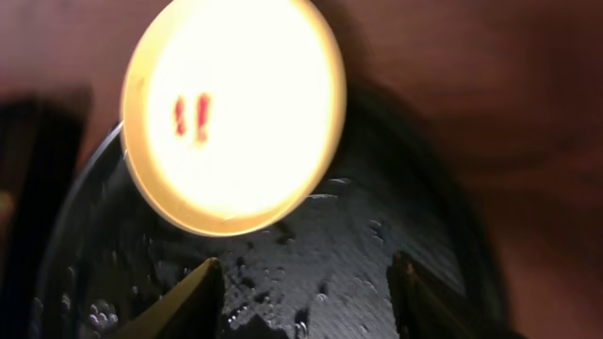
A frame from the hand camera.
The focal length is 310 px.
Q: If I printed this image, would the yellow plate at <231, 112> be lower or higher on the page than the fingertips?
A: higher
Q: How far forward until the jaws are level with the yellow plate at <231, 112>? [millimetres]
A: 154 mm
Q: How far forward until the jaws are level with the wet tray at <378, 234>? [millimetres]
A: 87 mm
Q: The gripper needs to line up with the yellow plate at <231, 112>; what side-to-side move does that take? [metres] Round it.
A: left by 0.05 m
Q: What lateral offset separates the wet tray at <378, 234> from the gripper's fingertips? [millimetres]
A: right by 50 mm
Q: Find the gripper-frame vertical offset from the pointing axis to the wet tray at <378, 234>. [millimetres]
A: down by 47 mm
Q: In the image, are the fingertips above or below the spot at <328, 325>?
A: above
